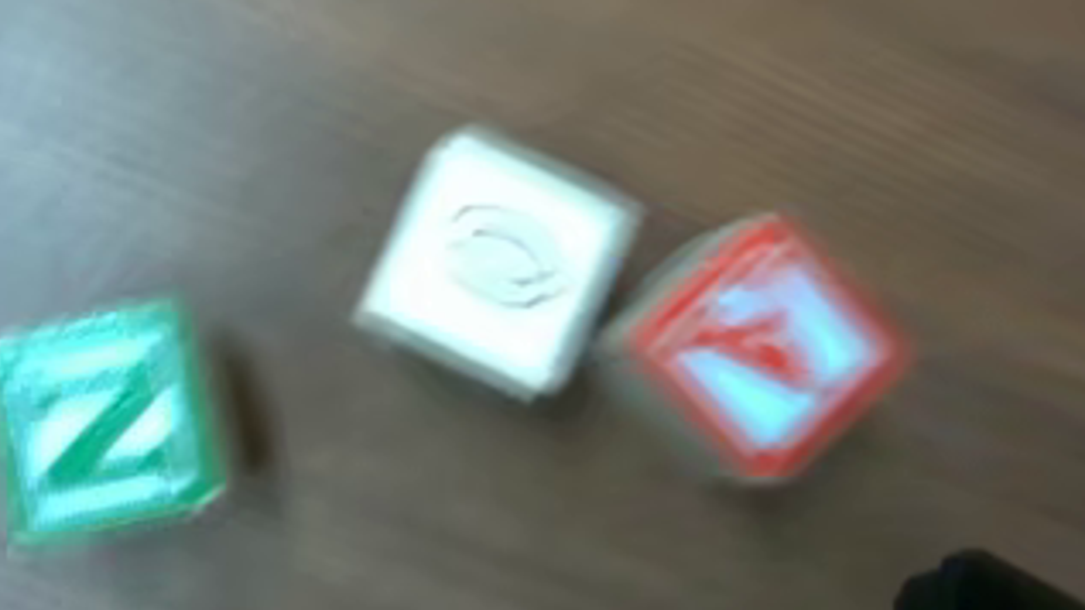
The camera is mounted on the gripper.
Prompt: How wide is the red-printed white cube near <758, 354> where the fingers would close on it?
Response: 1.3 inches

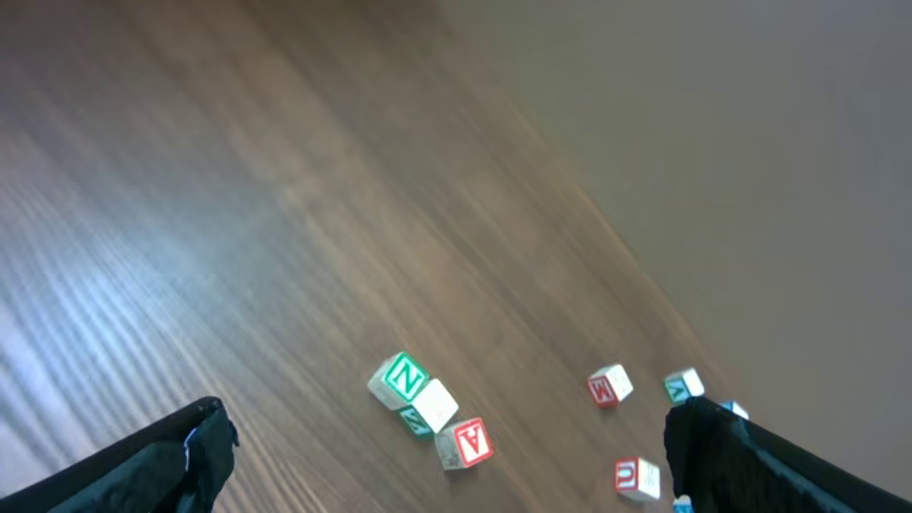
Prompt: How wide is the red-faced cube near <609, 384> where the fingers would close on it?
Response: 1.6 inches

